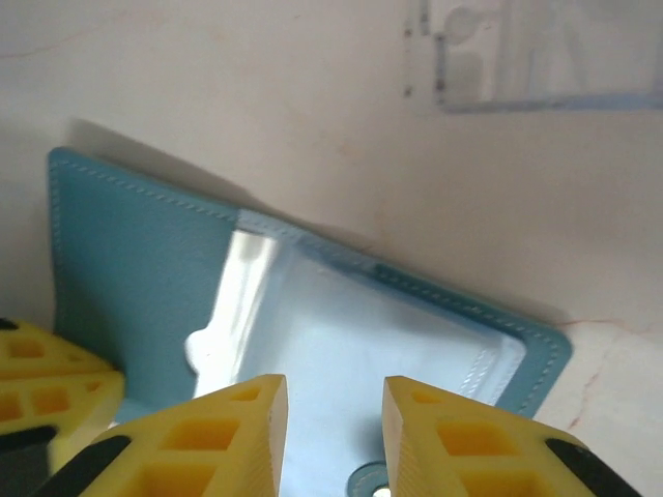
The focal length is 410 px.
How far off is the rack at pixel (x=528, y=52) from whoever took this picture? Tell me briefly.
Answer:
Maybe 9.4 cm.
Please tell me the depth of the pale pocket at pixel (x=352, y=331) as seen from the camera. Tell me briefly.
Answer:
I'd say 12.7 cm.
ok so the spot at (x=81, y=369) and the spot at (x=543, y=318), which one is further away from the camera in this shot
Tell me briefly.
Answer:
The farther one is the spot at (x=81, y=369).
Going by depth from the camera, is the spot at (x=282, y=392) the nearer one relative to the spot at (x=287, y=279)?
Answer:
Yep.
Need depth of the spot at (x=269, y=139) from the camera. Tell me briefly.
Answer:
11.3 cm, roughly.
